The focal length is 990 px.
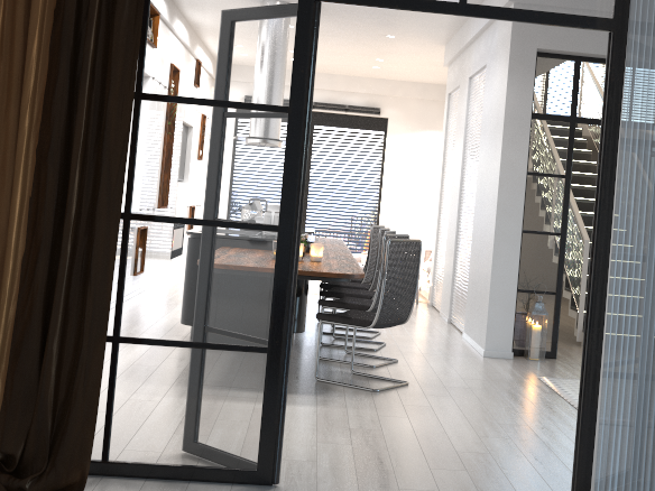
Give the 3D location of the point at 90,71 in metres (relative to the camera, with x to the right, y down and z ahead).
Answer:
(-0.92, -0.68, 3.90)

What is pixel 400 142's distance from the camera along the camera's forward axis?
1680cm

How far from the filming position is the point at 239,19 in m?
4.27

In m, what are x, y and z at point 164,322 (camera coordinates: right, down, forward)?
(-0.69, 0.32, 4.32)

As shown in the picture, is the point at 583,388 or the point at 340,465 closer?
the point at 583,388

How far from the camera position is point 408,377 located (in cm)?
728

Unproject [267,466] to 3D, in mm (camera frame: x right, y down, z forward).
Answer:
(-252, 943, 4349)

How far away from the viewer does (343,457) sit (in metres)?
4.90

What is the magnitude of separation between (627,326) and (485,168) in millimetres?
5287

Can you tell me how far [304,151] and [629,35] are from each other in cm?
146

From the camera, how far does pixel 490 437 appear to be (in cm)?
554

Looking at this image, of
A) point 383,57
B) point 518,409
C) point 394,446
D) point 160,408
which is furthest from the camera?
point 383,57

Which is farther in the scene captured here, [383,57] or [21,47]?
[383,57]

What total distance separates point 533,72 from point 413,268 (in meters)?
2.56

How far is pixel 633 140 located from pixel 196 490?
91.4 inches

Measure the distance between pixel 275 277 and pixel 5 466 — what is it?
1279 millimetres

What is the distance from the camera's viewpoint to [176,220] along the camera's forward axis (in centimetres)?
430

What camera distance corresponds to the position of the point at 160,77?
427 centimetres

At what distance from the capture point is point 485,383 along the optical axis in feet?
23.7

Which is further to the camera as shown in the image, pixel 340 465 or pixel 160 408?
pixel 340 465

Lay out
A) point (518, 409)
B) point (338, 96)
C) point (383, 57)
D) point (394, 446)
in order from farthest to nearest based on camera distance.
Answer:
point (338, 96) → point (383, 57) → point (518, 409) → point (394, 446)

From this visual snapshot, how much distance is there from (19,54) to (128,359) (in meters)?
1.33

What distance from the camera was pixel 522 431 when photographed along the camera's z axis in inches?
227
